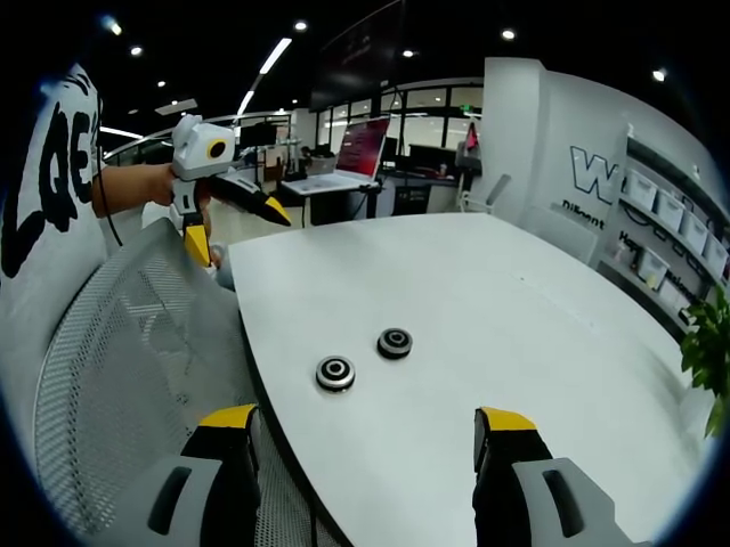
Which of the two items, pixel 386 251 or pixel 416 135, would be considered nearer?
pixel 386 251

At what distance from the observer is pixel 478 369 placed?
0.931ft

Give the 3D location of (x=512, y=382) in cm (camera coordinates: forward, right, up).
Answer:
(26.5, 19.6, -12.5)

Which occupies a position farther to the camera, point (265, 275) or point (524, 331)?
point (265, 275)

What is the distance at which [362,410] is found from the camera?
0.23 meters

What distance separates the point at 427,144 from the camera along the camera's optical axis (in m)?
3.21

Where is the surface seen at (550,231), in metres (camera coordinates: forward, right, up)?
(1.445, 1.425, 0.450)

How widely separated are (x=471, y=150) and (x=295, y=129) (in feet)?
12.83

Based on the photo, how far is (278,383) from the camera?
24.7cm

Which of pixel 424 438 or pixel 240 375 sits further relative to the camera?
pixel 240 375

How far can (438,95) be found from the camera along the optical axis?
2676 millimetres

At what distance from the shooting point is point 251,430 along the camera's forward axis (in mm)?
86

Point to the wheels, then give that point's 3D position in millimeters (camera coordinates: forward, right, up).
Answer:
(335,370), at (248, -34, -88)

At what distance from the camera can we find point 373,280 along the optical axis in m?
0.45

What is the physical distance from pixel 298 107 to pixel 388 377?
5.55m

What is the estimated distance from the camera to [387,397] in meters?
0.25

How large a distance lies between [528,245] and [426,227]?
43.1 cm

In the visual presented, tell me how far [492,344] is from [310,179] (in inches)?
32.68
